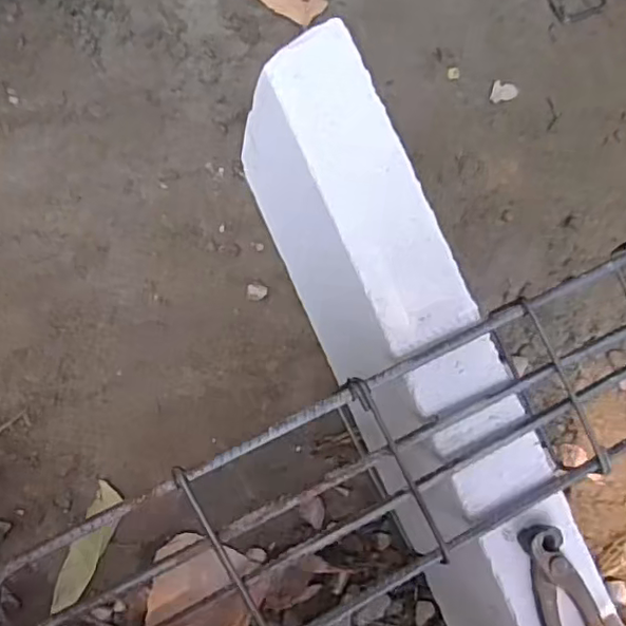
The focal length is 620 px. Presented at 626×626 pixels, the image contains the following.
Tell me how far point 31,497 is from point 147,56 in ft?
1.507

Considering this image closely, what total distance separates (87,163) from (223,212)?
0.142m

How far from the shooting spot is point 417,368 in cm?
45.3

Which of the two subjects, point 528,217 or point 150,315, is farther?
point 528,217

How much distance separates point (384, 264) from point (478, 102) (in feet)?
1.167

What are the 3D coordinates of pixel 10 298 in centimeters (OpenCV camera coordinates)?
(-29.2, -1.2, 59.2)

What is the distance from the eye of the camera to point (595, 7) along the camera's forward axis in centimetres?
78.4

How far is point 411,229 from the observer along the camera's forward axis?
1.571 feet

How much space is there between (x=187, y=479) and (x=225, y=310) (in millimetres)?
269

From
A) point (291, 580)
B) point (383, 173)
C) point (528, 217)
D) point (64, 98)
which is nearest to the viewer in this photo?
point (383, 173)

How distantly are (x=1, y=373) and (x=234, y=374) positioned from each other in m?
0.223

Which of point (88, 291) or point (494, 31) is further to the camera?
point (494, 31)

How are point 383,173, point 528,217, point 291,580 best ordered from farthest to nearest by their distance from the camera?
point 528,217
point 291,580
point 383,173

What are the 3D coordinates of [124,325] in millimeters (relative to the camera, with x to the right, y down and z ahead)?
(-188, 15, 612)

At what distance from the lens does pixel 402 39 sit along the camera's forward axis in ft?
2.409

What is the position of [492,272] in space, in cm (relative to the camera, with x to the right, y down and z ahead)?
(19.7, -4.0, 70.6)

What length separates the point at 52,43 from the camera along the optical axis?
2.121 feet

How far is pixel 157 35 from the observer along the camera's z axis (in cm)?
68.1

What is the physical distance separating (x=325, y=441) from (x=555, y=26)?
1.781 feet

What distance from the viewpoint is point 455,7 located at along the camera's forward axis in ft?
2.441

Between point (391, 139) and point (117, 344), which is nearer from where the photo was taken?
point (391, 139)

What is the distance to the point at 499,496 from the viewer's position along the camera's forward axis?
0.441 m

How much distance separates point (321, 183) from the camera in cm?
47.8
